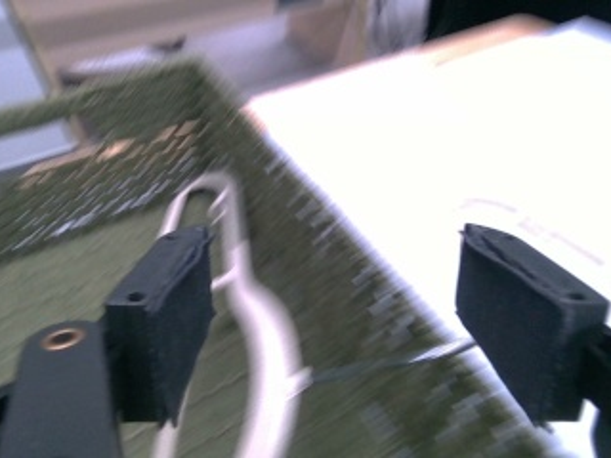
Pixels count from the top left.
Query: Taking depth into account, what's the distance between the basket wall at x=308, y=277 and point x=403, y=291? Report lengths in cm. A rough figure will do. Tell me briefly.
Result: approx 10 cm
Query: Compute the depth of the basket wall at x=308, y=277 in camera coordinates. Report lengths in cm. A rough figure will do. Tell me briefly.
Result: Close to 25 cm.
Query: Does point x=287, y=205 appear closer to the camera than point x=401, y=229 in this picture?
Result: yes
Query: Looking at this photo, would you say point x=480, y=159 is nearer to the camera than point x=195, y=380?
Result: no
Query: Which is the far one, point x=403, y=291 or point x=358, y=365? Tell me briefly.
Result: That's point x=358, y=365.
